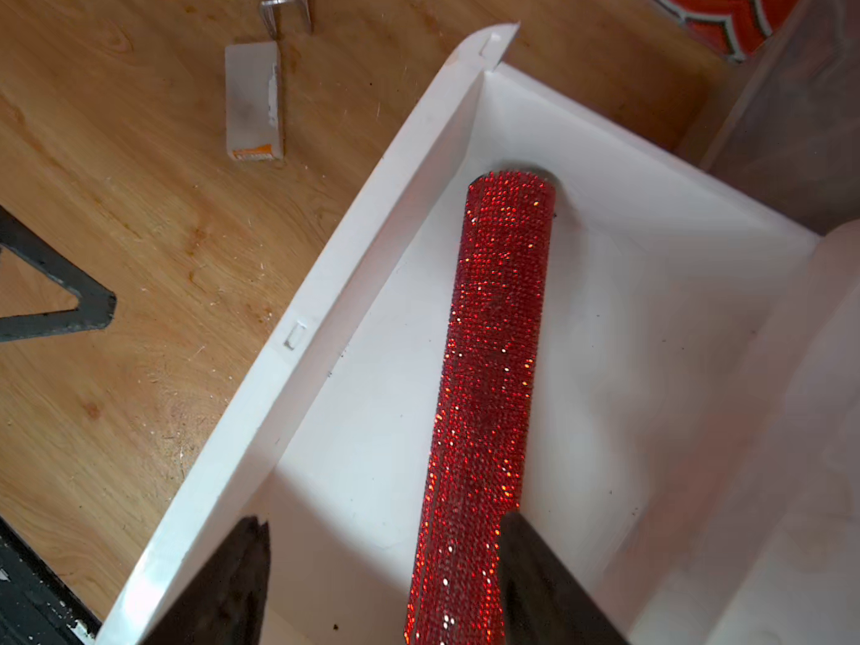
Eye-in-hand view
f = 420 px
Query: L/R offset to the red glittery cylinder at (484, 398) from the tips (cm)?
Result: 3.9 to the right
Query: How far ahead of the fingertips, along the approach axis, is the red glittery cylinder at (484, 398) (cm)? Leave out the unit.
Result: 6.8
